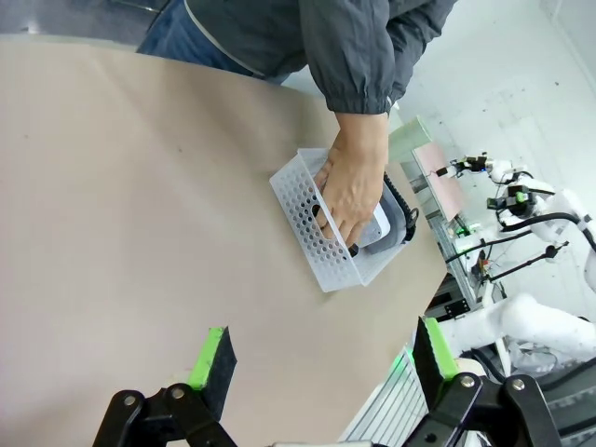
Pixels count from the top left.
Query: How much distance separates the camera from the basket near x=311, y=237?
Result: 48.8 cm.
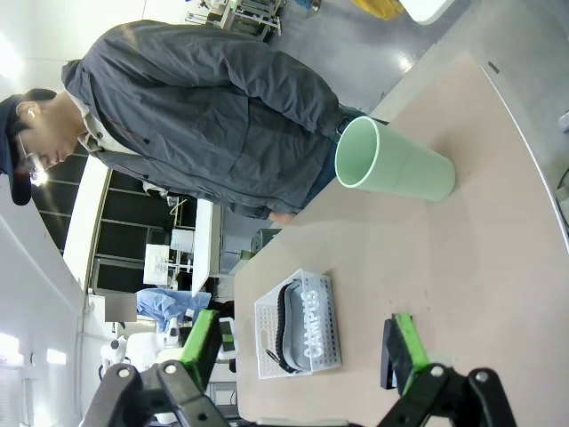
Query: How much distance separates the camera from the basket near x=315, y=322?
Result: 61.4 cm.
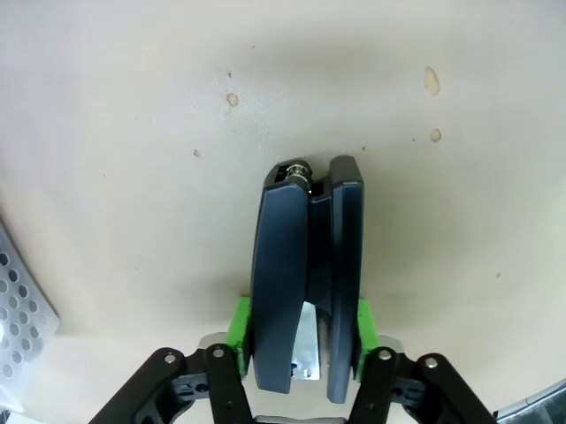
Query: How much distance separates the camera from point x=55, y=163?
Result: 12.7 cm.
